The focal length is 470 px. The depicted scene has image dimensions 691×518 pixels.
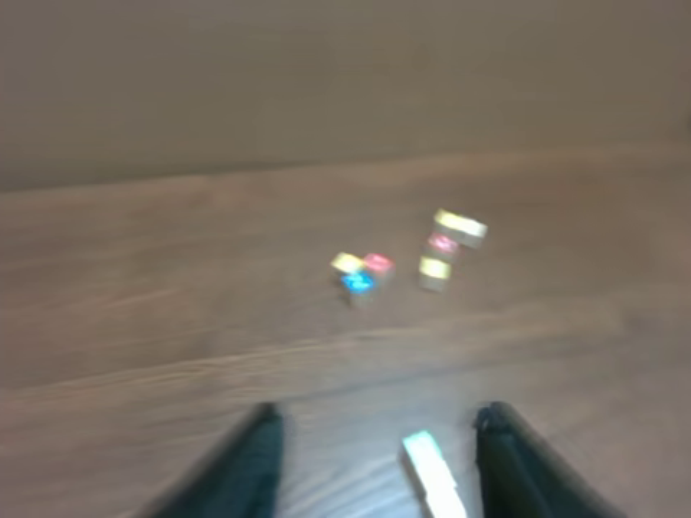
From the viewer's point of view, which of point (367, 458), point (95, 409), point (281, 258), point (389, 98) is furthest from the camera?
point (389, 98)

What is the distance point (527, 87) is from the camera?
83.4 cm

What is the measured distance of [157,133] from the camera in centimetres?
79.4

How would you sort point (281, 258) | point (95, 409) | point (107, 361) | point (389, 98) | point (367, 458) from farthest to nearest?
point (389, 98)
point (281, 258)
point (107, 361)
point (95, 409)
point (367, 458)

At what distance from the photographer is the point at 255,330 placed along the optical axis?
2.036 feet

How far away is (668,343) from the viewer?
0.618m

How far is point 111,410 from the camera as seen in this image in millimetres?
544

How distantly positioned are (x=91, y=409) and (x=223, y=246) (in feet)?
0.913

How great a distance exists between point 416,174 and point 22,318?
25.11 inches

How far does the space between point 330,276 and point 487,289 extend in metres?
0.231

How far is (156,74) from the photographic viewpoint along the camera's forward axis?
0.724 m

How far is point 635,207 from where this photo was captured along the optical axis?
81.5 cm

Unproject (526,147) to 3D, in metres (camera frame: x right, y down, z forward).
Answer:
(0.369, -0.228, 0.931)

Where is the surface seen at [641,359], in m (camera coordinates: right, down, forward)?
(0.399, 0.135, 0.602)

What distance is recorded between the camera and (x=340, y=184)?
82.9cm

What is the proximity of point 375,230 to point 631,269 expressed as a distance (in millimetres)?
413

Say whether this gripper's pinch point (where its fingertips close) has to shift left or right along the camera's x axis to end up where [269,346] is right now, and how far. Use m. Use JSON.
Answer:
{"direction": "left", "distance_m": 0.101}

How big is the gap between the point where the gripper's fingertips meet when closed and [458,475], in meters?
0.469

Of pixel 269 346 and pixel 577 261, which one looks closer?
pixel 269 346

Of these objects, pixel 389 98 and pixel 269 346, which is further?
pixel 389 98

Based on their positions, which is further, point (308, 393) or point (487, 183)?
point (487, 183)

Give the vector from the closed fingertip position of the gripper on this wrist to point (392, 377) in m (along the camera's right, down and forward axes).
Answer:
(0.054, 0.114, 0.484)

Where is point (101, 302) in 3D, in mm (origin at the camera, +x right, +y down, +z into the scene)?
(-326, 59, 646)

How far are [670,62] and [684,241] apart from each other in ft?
1.178

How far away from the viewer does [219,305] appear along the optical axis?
64.7cm

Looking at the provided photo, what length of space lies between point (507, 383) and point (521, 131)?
545 mm

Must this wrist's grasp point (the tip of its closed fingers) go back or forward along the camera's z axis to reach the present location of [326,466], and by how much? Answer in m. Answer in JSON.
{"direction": "forward", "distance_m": 0.411}
